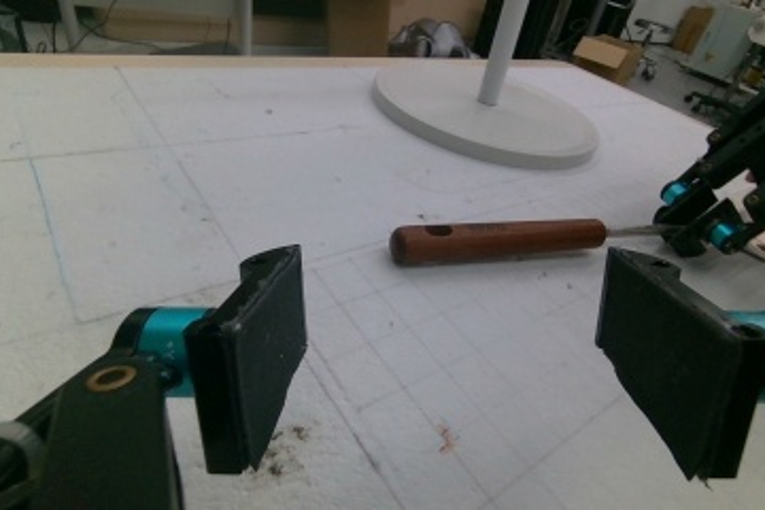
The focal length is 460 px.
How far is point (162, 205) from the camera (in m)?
0.23
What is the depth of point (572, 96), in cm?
54.9
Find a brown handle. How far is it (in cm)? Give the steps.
Location: (462, 241)
Edges: (497, 224), (499, 258)
Span in pixels = sqrt((499 - 497)^2 + (258 - 224)^2) = 34 px
Physical span: about 1.8 cm
Distance from the camera = focal length * physical span / span in pixels = 460 * 1.8 / 34 = 24.4 cm
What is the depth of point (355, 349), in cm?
18.2
